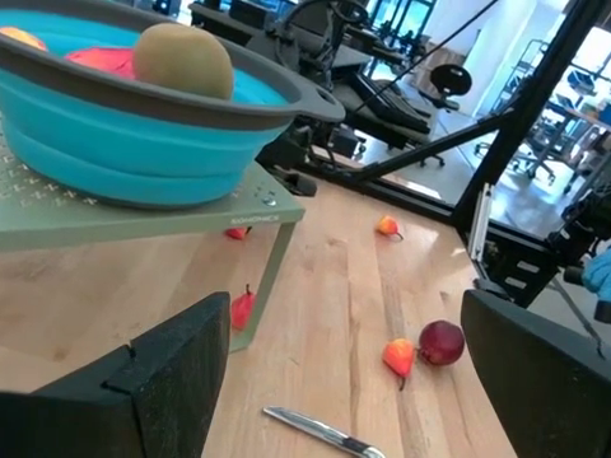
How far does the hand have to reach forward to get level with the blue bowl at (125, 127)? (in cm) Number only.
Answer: 8.8
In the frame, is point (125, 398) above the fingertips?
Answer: no
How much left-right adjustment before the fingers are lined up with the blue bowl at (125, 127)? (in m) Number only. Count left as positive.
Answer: 0.090
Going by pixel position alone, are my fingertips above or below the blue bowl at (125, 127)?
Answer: below
